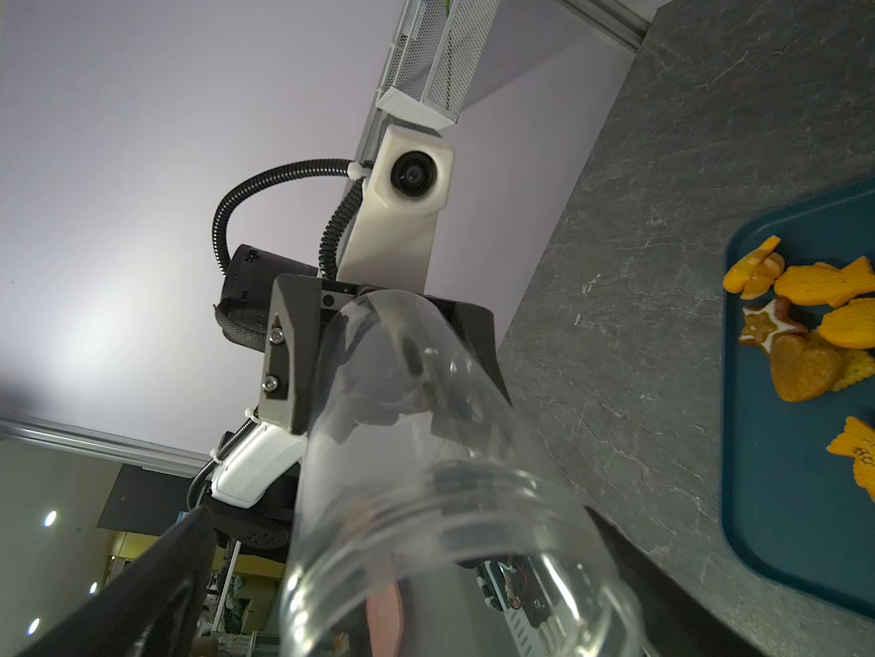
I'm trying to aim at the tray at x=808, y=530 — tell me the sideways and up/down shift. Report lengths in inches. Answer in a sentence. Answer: To face the tray head-on, the hand should translate 12.5 inches right and 6.8 inches down.
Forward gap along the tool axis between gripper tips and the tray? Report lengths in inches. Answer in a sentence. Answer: Along the tool axis, the tray sits beyond the tool tip by 4.9 inches.
